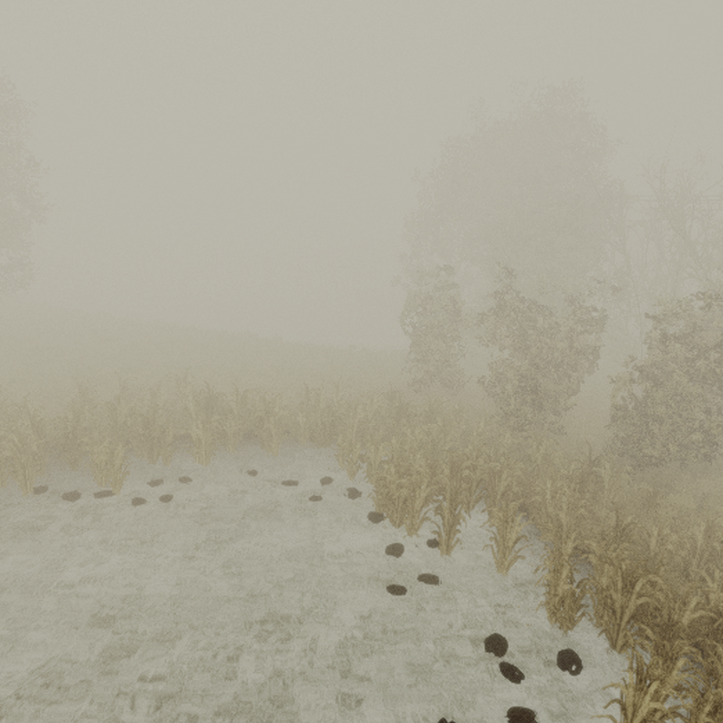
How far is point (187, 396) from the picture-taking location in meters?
15.8

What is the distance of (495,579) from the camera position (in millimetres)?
9291

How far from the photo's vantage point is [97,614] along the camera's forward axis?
315 inches

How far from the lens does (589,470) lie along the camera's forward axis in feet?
39.3

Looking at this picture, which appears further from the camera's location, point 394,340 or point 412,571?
point 394,340

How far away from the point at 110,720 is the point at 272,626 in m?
2.55

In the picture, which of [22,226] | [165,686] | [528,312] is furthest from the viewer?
[22,226]

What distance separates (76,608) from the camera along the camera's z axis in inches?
318

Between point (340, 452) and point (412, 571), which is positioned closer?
point (412, 571)

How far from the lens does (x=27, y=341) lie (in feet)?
78.3

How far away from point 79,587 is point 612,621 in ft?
32.1

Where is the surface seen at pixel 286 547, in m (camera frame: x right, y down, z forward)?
(-1.68, 4.22, 10.01)

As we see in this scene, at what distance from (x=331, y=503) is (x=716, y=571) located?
8.32m

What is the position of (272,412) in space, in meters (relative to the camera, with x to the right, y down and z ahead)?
(-2.73, 1.58, 13.85)

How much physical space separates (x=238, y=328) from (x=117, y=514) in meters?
26.7

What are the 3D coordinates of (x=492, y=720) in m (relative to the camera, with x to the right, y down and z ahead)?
(1.98, 5.43, 6.43)

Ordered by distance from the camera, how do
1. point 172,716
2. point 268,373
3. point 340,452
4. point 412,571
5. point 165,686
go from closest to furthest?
point 172,716 → point 165,686 → point 412,571 → point 340,452 → point 268,373

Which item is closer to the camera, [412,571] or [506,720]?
[506,720]

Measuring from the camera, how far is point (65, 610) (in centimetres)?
805

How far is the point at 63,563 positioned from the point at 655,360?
16.0m
